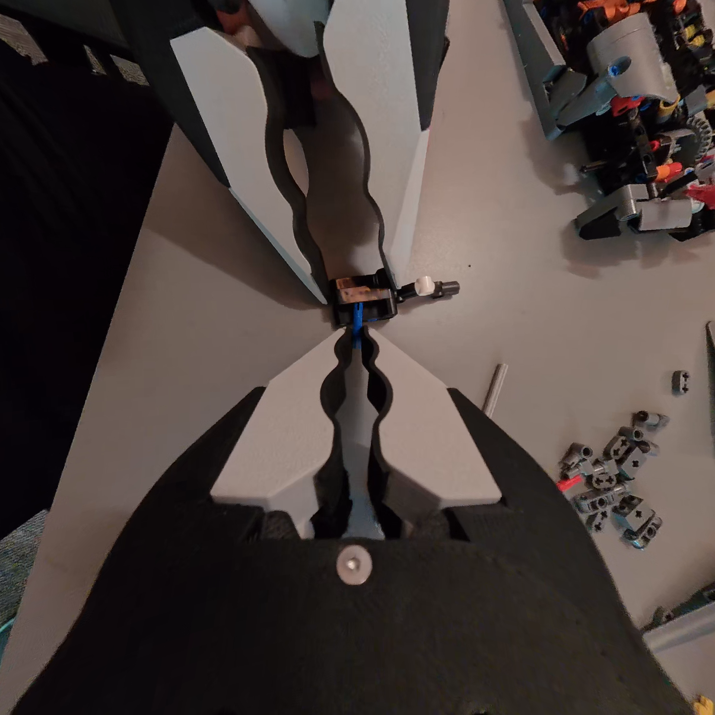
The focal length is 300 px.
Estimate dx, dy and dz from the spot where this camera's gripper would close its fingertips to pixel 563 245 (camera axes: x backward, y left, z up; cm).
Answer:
(-3.2, -12.7, 5.4)

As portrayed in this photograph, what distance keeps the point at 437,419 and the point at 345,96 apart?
0.344 ft

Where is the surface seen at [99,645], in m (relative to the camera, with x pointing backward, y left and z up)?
(-0.044, 0.038, -0.042)

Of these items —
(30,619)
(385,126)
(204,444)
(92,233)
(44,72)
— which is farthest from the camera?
(44,72)

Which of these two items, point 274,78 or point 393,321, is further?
point 393,321

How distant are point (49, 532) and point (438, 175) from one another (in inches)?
10.40

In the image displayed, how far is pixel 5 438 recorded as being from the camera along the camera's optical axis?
0.158m

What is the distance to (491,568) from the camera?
0.161 feet

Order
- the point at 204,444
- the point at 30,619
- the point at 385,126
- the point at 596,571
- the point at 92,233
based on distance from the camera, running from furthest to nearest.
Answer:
the point at 92,233 → the point at 30,619 → the point at 385,126 → the point at 204,444 → the point at 596,571

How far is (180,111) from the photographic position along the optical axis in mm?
103

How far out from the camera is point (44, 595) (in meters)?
0.131

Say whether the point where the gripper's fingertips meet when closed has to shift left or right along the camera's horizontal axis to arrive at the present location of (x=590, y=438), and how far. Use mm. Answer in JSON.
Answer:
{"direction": "right", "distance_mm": 137}

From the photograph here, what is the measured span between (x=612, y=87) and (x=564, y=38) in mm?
64

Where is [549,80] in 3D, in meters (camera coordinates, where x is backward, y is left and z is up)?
(-0.182, -0.116, 0.168)

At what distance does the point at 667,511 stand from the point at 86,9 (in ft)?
2.041

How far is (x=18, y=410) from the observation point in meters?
0.160

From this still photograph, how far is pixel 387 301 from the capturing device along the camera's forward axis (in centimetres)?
15.2

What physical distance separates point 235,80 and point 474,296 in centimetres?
14.2

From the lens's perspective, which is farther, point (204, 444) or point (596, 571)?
point (204, 444)

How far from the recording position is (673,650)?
6.84 inches

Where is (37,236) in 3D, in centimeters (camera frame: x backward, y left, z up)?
(-16.1, 17.2, 6.5)

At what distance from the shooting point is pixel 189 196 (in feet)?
0.507

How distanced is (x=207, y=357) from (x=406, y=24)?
14.5 centimetres

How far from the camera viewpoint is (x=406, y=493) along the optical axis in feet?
0.225

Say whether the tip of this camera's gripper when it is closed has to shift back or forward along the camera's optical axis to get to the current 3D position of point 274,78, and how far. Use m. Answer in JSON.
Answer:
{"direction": "back", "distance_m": 0.051}

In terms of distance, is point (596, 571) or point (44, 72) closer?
point (596, 571)

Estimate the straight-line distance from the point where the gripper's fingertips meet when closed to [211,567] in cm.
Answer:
11.7
